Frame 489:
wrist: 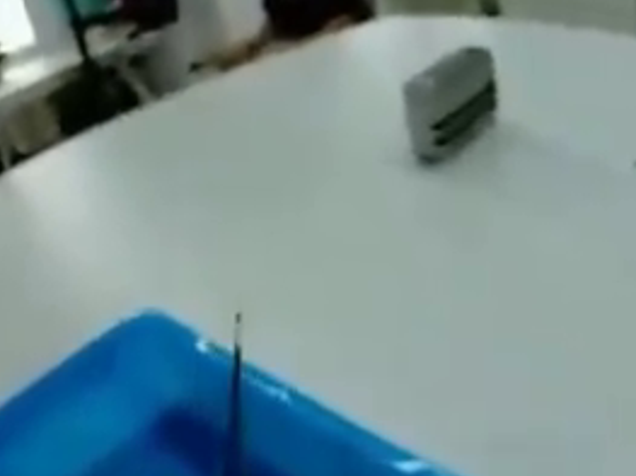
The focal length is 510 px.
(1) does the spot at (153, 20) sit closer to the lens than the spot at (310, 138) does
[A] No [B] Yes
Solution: A
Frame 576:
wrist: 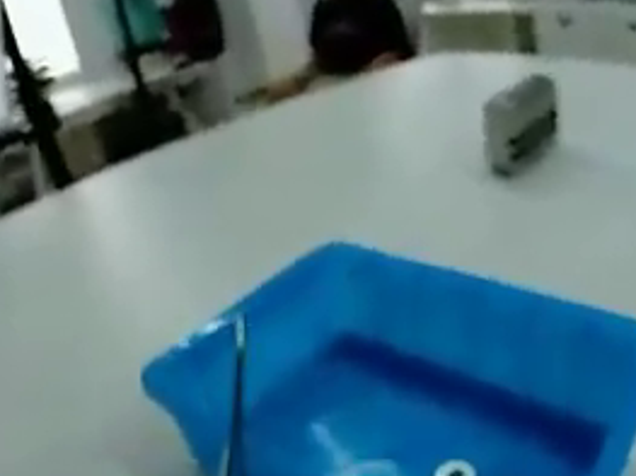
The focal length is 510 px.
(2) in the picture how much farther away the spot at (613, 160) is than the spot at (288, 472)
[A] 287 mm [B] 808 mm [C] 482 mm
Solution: A
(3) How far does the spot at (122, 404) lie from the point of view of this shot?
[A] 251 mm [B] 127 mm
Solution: A
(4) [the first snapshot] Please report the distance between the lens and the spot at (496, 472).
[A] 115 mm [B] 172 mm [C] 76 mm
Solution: B
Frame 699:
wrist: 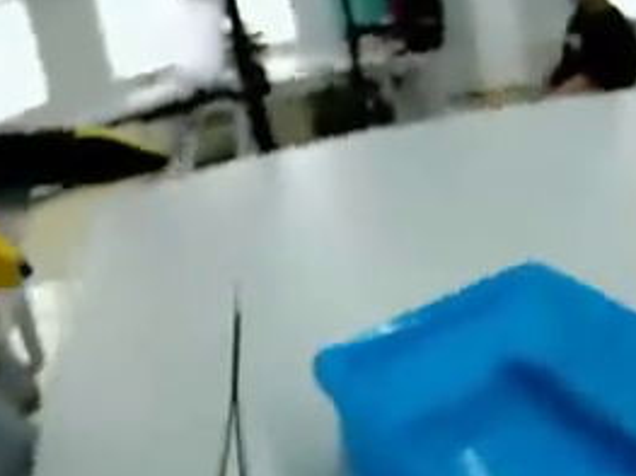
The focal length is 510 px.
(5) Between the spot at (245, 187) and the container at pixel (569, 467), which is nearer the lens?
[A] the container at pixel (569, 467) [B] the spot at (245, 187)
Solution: A
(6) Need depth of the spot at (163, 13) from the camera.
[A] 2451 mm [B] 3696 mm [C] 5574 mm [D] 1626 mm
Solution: B
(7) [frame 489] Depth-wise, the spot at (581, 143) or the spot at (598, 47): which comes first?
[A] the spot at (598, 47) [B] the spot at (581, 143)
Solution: B
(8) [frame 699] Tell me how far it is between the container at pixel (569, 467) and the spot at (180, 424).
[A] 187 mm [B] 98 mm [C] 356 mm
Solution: A
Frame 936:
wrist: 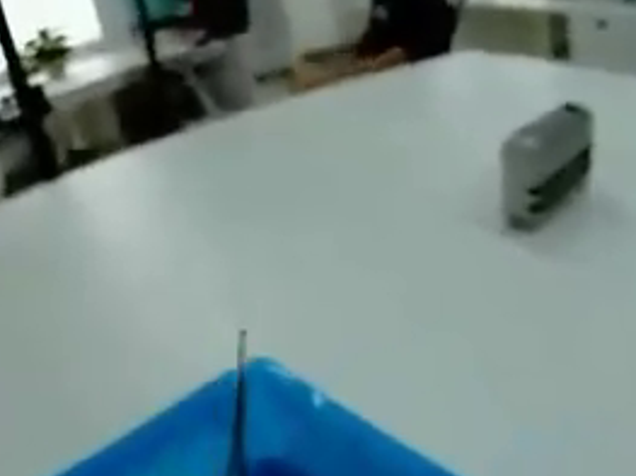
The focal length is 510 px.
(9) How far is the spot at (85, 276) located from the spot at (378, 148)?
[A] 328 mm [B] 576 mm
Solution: A
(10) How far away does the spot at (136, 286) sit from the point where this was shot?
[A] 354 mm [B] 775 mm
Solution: A
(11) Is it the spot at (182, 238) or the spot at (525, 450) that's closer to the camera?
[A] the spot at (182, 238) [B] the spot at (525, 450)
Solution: B
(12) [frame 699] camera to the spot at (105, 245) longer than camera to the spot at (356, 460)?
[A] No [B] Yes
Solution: B
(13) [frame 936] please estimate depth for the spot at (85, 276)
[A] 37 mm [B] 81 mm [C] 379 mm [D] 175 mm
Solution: C
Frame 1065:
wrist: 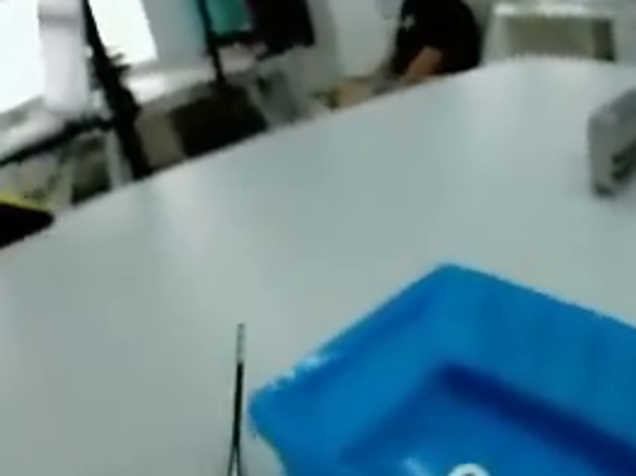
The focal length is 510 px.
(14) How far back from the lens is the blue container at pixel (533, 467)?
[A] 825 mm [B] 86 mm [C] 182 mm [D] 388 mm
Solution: C
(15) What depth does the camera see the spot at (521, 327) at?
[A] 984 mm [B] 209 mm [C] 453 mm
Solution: B
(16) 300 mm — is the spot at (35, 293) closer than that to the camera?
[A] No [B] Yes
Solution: A
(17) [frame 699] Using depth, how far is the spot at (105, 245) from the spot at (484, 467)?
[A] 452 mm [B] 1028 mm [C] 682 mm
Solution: A
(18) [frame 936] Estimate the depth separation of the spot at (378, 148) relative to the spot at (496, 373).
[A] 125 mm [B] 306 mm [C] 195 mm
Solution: B
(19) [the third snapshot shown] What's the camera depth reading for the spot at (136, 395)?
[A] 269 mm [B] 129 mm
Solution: A
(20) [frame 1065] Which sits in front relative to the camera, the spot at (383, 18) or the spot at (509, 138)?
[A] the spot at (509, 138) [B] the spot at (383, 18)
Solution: A
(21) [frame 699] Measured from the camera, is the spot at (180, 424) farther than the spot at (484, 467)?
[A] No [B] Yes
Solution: B
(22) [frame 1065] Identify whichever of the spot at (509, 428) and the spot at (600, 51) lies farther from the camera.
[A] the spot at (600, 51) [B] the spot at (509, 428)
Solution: A
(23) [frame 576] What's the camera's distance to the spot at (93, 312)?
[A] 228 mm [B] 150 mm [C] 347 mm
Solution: C
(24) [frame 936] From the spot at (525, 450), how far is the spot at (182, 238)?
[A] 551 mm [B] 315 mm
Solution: B
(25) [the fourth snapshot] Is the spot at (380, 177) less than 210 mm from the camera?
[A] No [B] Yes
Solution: A
